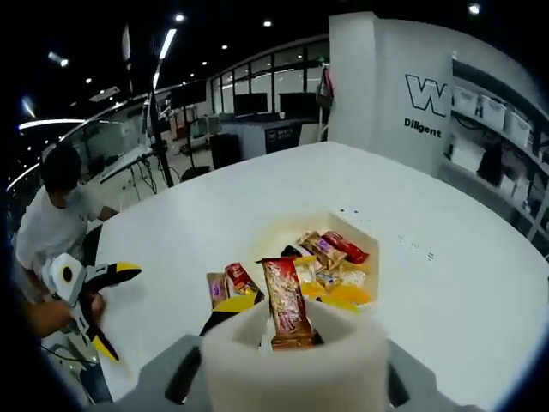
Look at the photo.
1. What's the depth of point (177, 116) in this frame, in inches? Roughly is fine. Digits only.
144
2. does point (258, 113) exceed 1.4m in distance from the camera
Yes
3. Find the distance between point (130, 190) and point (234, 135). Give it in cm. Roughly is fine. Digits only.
203
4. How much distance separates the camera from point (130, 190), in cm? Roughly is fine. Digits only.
222
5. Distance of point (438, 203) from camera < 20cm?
No
